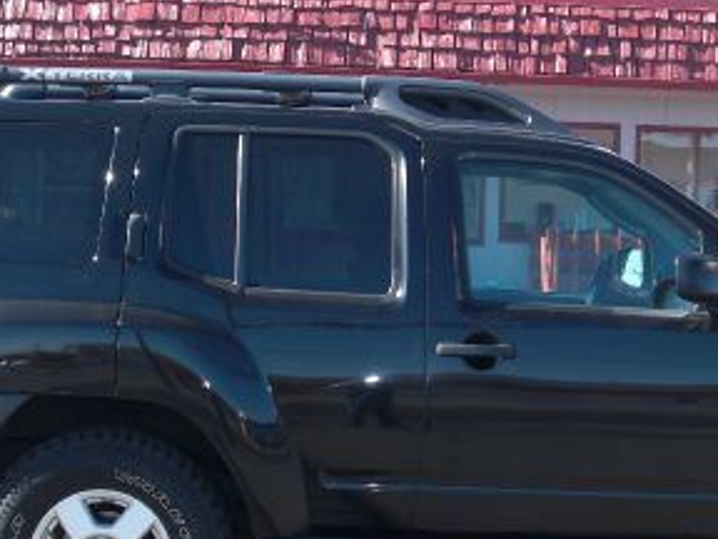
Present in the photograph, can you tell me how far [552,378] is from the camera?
20.1 feet

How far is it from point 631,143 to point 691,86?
91 centimetres

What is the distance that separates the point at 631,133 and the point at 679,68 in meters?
0.91

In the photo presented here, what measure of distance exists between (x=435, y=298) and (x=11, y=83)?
180cm

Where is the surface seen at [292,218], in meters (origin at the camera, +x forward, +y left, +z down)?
(6.38, 0.23, -0.18)

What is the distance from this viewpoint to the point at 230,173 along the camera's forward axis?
253 inches

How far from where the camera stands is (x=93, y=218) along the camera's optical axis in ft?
20.9

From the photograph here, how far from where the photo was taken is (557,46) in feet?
56.2

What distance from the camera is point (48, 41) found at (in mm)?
17301

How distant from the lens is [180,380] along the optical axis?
6.17 m

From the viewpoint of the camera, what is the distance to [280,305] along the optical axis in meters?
6.24

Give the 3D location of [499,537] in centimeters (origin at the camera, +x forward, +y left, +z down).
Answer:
(627, -49, 94)

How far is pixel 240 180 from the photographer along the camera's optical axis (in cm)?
641

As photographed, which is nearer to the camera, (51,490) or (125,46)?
(51,490)

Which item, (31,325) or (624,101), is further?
(624,101)

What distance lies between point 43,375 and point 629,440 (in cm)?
202

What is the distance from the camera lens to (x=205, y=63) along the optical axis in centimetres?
1736

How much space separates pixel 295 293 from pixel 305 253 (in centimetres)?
16

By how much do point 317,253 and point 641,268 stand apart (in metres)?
1.15

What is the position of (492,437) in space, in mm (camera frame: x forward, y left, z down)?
(6158, -458, 578)
